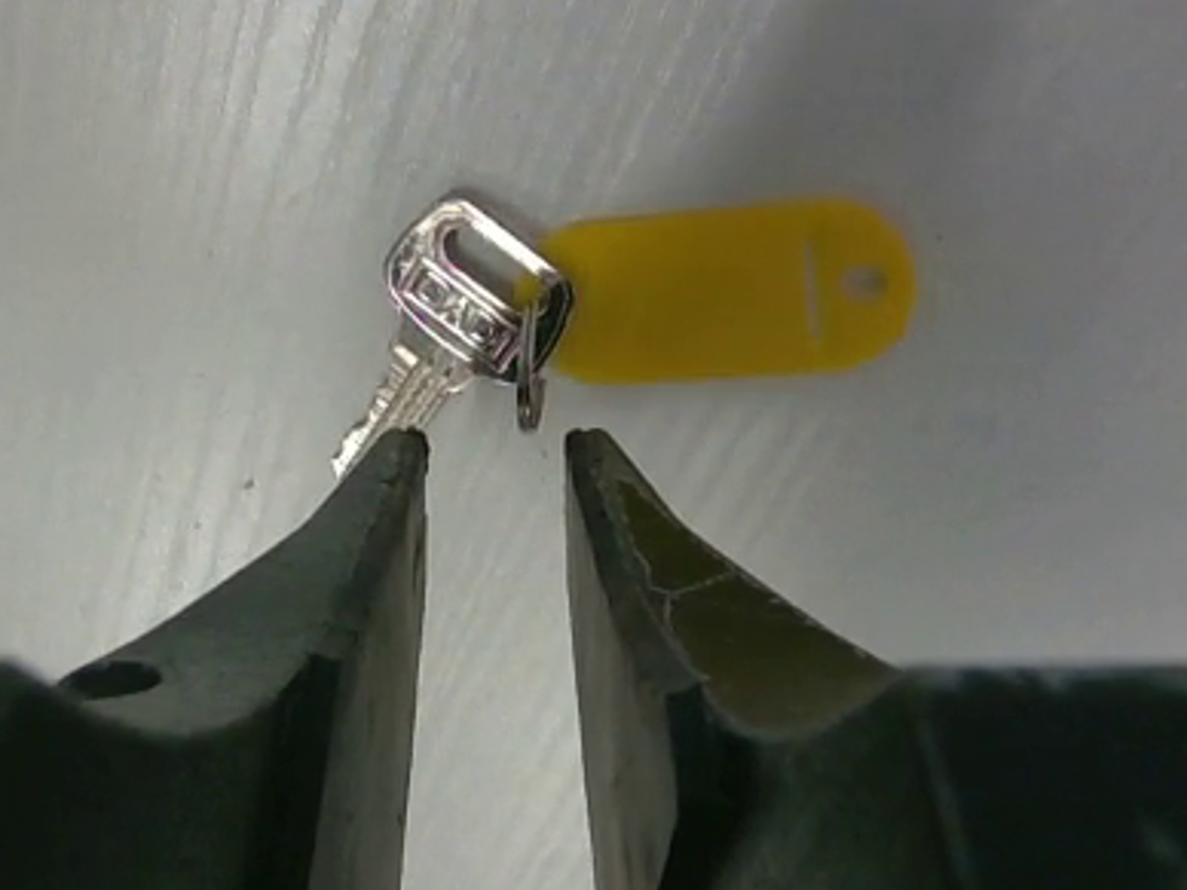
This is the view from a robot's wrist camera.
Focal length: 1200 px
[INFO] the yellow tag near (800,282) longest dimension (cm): 4.1
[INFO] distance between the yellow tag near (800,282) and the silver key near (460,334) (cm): 4.5
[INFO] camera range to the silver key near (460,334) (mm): 159
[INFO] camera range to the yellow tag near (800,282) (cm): 14.4
